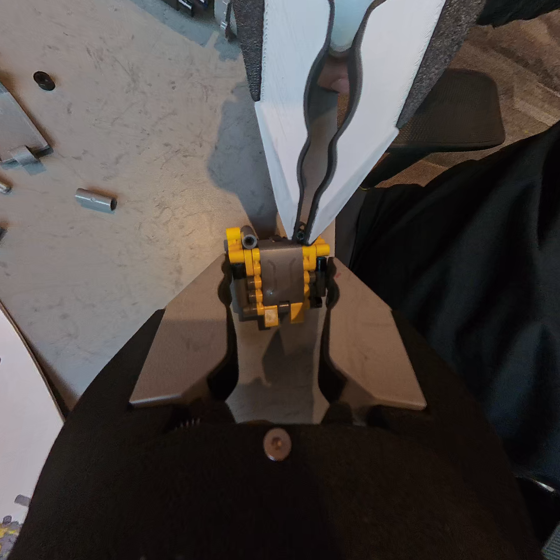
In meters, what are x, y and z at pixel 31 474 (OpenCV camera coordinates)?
(-0.113, 0.088, 0.107)

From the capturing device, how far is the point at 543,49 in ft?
4.977

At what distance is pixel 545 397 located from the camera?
152 millimetres

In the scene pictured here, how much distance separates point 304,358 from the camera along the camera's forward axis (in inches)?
6.56

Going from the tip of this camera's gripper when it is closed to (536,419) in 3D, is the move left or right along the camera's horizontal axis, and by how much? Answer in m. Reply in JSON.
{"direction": "right", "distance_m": 0.172}

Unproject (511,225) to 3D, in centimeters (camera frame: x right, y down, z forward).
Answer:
(16.8, -4.0, 17.0)

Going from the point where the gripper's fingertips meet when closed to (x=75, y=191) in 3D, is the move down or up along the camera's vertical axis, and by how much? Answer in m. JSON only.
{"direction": "up", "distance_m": 0.034}

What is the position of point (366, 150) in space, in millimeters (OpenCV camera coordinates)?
(38, -57, 102)

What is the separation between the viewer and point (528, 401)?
0.159 metres

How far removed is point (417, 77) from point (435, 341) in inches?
7.04

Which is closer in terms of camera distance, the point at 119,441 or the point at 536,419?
the point at 119,441

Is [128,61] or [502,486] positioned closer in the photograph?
[502,486]

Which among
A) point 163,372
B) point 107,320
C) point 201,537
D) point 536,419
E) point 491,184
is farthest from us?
point 491,184

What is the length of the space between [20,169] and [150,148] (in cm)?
6.4

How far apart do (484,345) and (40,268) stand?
0.923 feet

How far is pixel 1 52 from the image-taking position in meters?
0.123

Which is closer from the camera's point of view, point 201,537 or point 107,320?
point 201,537

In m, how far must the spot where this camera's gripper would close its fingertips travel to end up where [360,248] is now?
0.160

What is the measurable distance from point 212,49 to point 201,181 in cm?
9.3

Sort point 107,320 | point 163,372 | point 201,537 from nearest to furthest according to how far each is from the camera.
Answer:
1. point 201,537
2. point 163,372
3. point 107,320

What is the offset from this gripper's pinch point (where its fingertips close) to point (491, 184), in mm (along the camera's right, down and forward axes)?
(177, -65, 43)

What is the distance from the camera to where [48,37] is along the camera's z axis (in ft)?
0.426

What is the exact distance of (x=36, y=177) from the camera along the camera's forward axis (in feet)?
0.408

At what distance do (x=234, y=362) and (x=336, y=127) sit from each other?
194 mm

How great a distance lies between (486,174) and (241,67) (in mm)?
227

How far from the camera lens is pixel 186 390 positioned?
0.064 metres

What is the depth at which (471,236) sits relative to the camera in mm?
184
